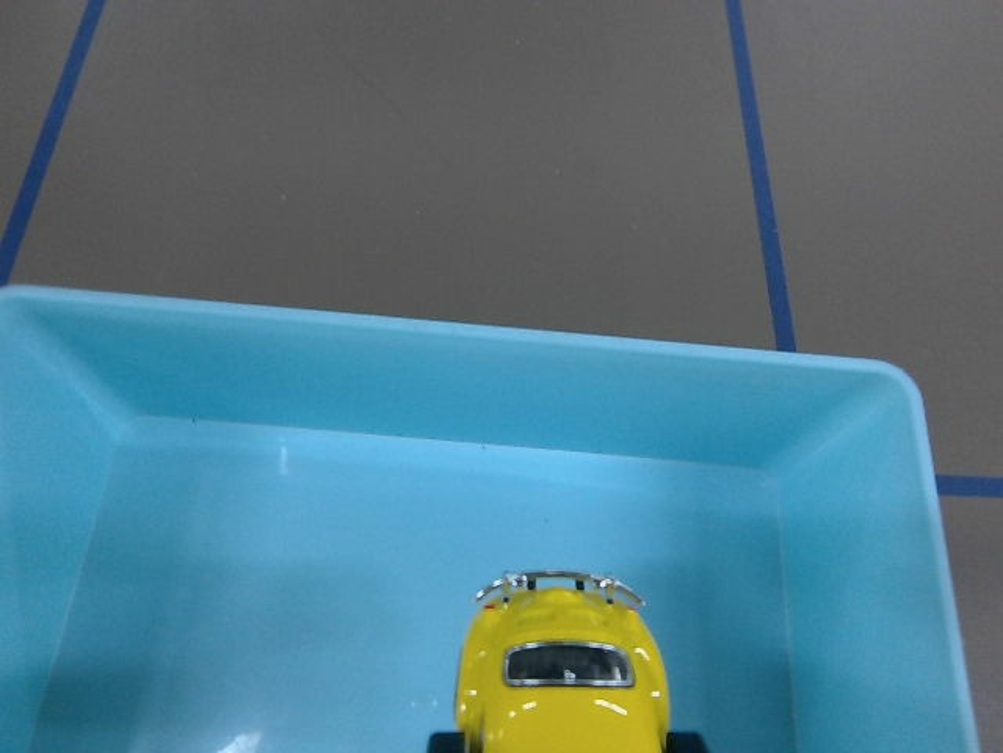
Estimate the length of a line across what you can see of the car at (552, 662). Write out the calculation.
True span ≈ 4.4 cm
Endpoints: (461, 662), (662, 662)
Span in the image = 662 − 461 = 201 px
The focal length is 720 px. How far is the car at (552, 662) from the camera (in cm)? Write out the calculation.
Depth = focal length × true span / span in the image = 720 × 4.4 / 201 = 15.8 cm
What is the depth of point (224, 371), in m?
0.28
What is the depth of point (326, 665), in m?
0.29
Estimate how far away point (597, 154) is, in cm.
40.0
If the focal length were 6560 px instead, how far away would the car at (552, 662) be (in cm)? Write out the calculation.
Depth = focal length × true span / span in the image = 6560 × 4.4 / 201 = 143.6 cm
